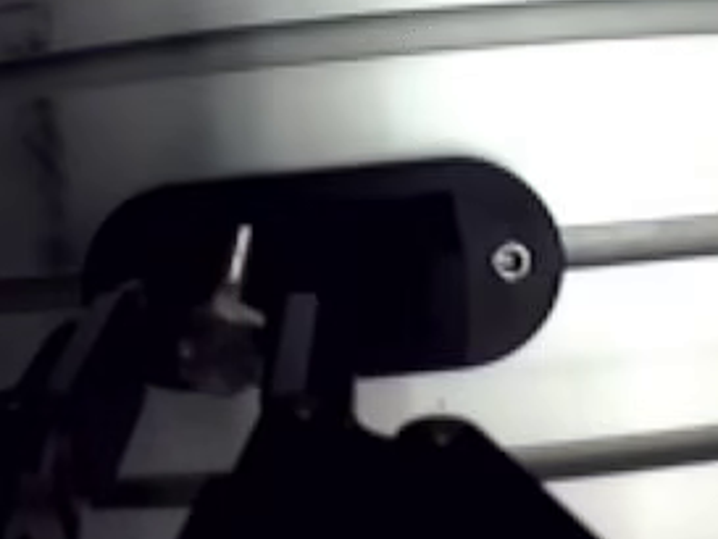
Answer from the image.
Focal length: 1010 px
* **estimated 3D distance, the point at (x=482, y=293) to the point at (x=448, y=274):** 0.7 inches
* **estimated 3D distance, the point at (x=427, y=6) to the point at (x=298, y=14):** 1.1 inches
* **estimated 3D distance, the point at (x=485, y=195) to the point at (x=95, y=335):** 3.5 inches
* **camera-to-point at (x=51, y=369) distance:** 6.1 inches
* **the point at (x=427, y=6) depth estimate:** 8.3 inches
